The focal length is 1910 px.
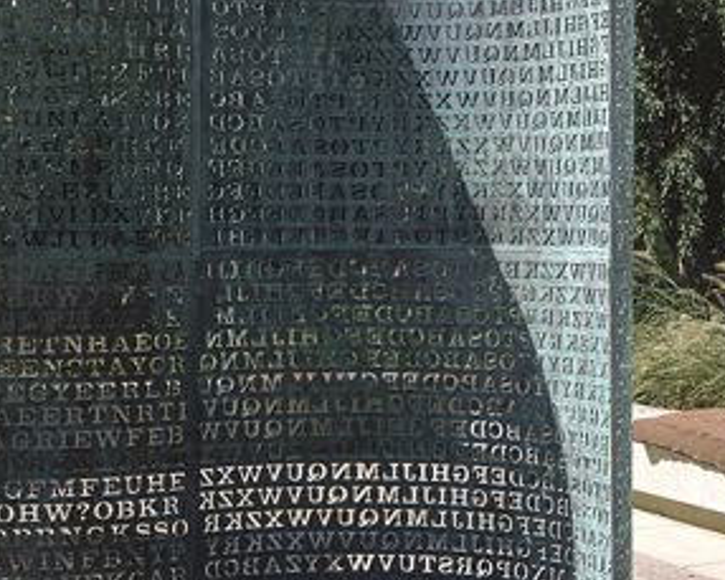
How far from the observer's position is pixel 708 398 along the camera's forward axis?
1148 cm

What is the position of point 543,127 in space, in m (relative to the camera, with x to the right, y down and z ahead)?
(0.68, -0.61, 7.13)

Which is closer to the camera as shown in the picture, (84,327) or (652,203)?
(84,327)

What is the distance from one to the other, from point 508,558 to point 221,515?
3.64ft

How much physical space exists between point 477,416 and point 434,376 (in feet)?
0.78

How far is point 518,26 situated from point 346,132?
2.61 ft

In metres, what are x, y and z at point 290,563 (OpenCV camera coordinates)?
(-0.28, 1.06, 7.44)

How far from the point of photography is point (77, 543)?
277 inches

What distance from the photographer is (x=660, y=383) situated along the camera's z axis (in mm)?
11708

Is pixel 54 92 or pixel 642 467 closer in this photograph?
pixel 54 92

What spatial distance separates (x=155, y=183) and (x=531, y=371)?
1.58m

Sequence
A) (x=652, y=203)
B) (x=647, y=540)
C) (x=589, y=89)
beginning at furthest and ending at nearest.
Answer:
(x=652, y=203) → (x=647, y=540) → (x=589, y=89)

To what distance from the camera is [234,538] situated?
7.35 m

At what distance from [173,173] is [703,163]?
14203mm

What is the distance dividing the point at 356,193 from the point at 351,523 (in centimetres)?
129

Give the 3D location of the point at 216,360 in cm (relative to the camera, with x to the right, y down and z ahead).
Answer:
(-56, 27, 728)

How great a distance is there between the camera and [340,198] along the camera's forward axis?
7.47 meters

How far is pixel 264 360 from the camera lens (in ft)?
24.2

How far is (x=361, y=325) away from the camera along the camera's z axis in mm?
7480

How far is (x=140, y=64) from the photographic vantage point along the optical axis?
23.4 ft

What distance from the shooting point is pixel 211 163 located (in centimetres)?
728

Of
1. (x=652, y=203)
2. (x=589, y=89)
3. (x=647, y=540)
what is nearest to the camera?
(x=589, y=89)

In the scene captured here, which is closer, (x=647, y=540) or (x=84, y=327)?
(x=84, y=327)
